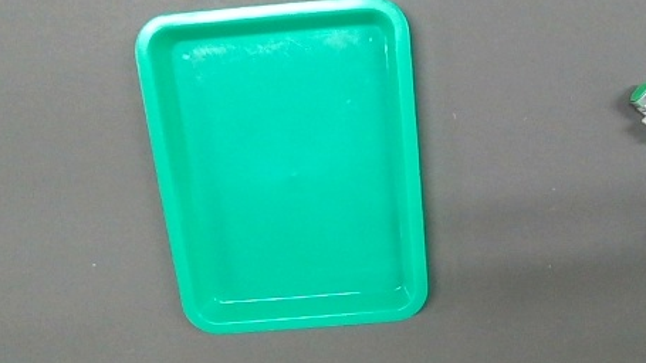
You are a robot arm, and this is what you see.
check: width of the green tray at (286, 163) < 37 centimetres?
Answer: yes
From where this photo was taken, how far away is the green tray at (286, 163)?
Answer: 0.577 metres
